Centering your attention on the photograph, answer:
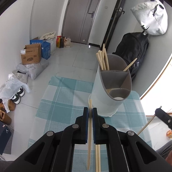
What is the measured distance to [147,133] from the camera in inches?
8.74

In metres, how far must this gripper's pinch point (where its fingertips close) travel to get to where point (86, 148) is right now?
0.140

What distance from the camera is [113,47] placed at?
111.9cm

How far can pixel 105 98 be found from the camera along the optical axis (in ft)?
0.659

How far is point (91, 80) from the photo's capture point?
106.6 cm

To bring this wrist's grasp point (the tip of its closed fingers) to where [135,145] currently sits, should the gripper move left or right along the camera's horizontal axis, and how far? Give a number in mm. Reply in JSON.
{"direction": "right", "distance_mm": 33}

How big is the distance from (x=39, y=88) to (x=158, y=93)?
3.578ft

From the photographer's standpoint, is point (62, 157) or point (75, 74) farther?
point (75, 74)

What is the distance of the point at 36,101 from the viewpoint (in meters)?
0.676

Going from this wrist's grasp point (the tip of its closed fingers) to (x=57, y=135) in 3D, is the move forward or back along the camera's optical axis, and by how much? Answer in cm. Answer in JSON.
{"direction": "back", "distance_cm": 6.2}

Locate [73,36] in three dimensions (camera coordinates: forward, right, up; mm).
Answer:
(2117, -398, 1509)

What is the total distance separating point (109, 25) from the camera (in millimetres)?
1606

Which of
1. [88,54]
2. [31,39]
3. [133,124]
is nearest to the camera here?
[133,124]

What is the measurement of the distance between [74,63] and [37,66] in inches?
24.00

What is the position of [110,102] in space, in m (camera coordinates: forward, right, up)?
(0.202, 0.063, -0.042)

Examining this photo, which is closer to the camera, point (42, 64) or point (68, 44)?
point (42, 64)

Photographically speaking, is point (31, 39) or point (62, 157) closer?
point (62, 157)

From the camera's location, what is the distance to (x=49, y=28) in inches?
54.29

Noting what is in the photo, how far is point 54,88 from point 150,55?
577 mm

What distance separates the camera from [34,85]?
0.806 meters

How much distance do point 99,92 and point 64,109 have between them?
0.435 ft

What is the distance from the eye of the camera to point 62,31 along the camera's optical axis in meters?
2.002

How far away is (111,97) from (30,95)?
82.8 cm

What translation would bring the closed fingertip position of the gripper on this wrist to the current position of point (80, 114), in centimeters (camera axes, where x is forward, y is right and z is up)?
(12.7, -2.5, -5.1)

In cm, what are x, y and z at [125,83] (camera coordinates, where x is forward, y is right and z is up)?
(24.3, 12.9, 1.1)

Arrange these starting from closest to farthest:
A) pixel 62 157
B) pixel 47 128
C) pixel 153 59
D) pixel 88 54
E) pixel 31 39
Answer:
pixel 62 157, pixel 47 128, pixel 153 59, pixel 31 39, pixel 88 54

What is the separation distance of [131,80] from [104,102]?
111 millimetres
